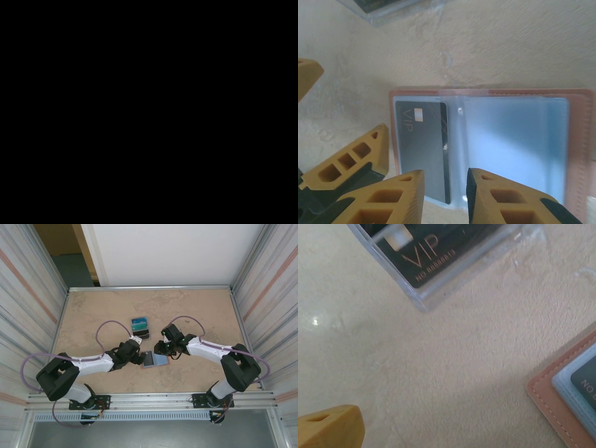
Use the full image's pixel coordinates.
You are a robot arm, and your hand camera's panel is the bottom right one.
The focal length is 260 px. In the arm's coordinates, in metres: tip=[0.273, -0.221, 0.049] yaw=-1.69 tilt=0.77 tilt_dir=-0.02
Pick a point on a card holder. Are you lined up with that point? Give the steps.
Card holder: pixel (559, 416)
Going straight down, the gripper lands at: (492, 410)
Error right in the picture ≈ 0.033 m
Error up in the picture ≈ -0.003 m
Picture right, in the arm's axes = (cos(yaw), sin(yaw)) = (cos(-1.69), sin(-1.69)) = (-0.119, -0.993)
Picture up, in the arm's axes = (-sin(yaw), cos(yaw)) = (0.993, -0.119)
Move = error right * picture right + error up * picture up = 0.033 * (-0.119, -0.993) + (-0.003) * (0.993, -0.119) = (-0.007, -0.032) m
New position = tip + move = (0.273, -0.221) + (-0.007, -0.032) = (0.266, -0.253) m
Distance to move = sqrt((-0.007)^2 + (-0.032)^2) = 0.033 m
Lined up (within 0.02 m)? 0.033 >= 0.02, so no
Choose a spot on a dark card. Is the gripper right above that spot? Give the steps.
Dark card: pixel (425, 256)
Going straight down, the gripper lands at: (492, 410)
Error right in the picture ≈ -0.032 m
Error up in the picture ≈ 0.073 m
Picture right, in the arm's axes = (cos(yaw), sin(yaw)) = (cos(-1.69), sin(-1.69)) = (-0.119, -0.993)
Picture up, in the arm's axes = (-sin(yaw), cos(yaw)) = (0.993, -0.119)
Move = error right * picture right + error up * picture up = -0.032 * (-0.119, -0.993) + 0.073 * (0.993, -0.119) = (0.076, 0.023) m
New position = tip + move = (0.273, -0.221) + (0.076, 0.023) = (0.349, -0.198) m
Distance to move = sqrt(0.076^2 + 0.023^2) = 0.079 m
Lined up (within 0.02 m)? 0.079 >= 0.02, so no
